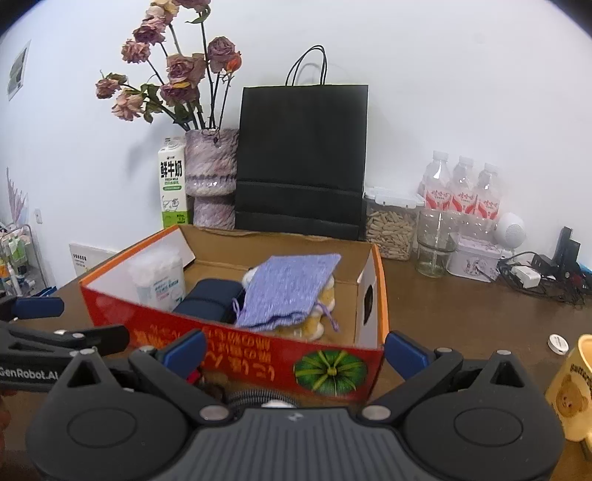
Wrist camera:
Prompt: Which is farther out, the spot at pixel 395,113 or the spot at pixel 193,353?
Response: the spot at pixel 395,113

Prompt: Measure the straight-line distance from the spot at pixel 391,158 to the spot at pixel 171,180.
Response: 509 millimeters

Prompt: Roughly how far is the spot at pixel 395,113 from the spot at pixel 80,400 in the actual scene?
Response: 635 millimeters

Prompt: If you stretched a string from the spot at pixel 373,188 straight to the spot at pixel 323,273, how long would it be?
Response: 332 millimeters

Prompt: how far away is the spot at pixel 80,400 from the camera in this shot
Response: 47 millimeters

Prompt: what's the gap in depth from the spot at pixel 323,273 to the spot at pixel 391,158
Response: 242 millimeters

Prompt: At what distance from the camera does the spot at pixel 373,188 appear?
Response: 550 millimeters

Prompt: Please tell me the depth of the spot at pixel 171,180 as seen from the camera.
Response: 589 millimeters

